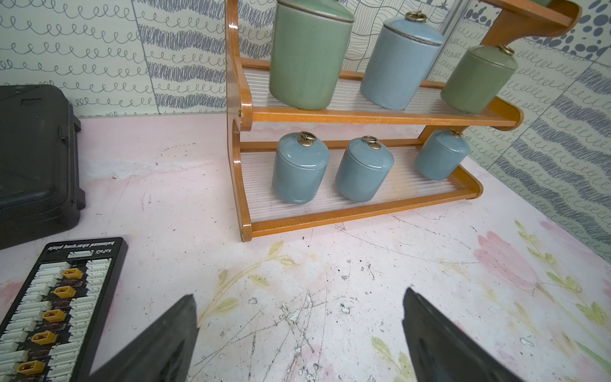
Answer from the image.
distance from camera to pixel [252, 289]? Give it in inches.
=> Approximately 10.0in.
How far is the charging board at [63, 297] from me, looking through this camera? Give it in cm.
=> The charging board at [63, 297] sits about 19.9cm away.
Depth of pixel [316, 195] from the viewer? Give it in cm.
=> Estimated at 37.0cm.
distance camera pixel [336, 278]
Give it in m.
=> Looks like 0.285m.
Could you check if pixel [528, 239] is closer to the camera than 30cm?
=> no
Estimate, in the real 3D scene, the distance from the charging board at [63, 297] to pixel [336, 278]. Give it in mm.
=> Best guess: 282mm.
